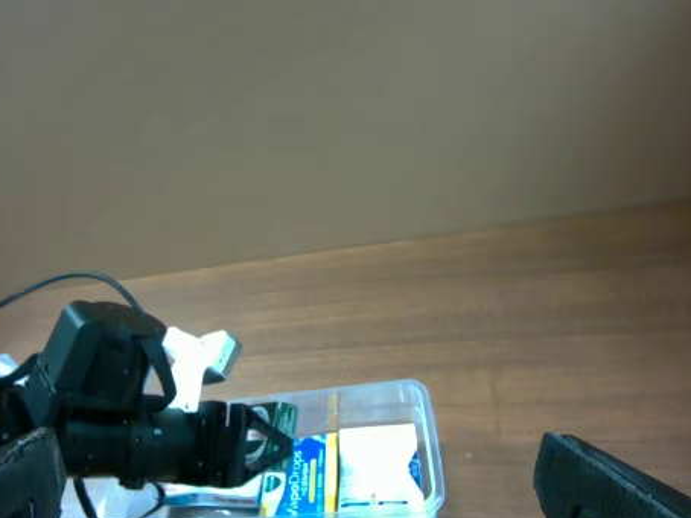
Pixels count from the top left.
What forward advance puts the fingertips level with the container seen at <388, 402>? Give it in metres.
About 0.336 metres along the axis.

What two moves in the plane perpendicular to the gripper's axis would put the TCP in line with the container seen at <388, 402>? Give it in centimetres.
You'd move 7.7 centimetres right and 26.3 centimetres down.

